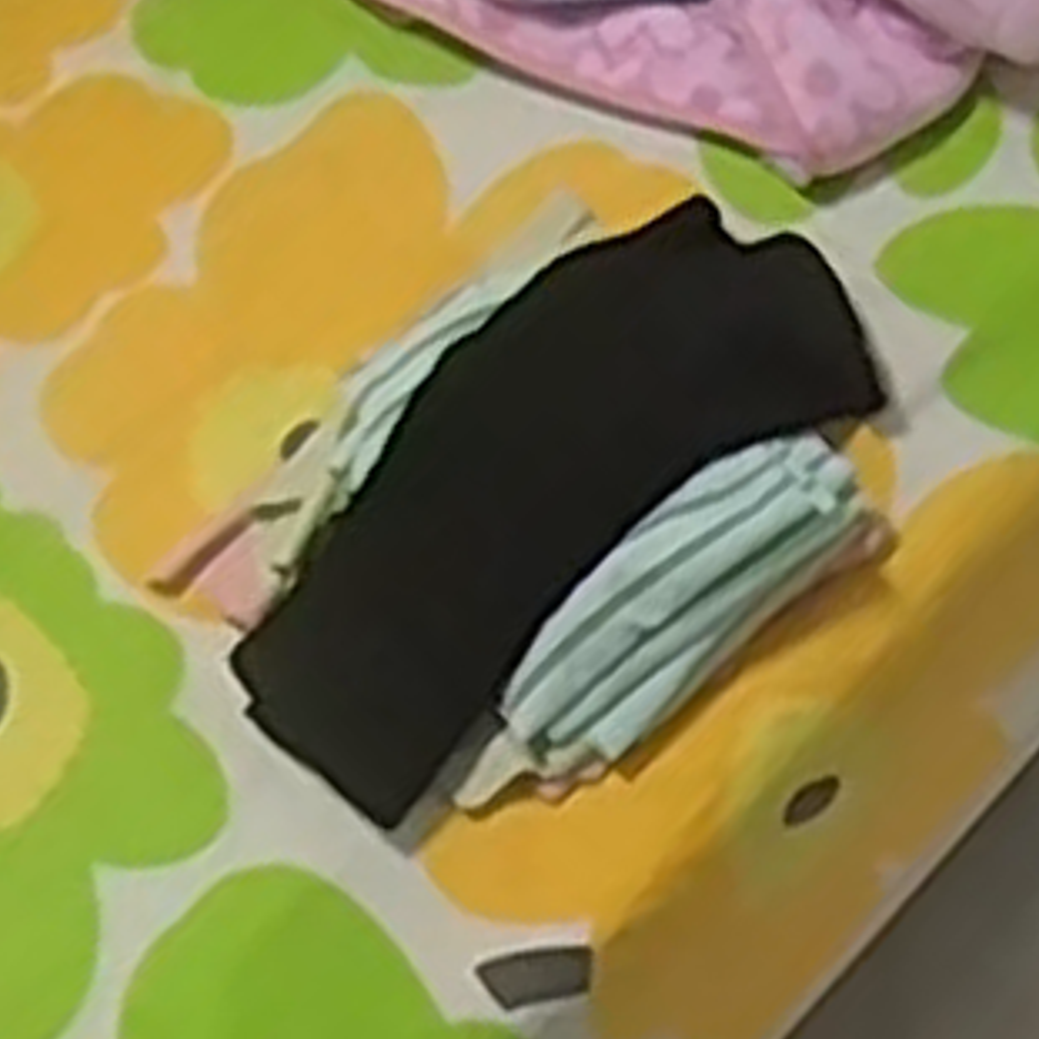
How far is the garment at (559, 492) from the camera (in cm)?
105.4
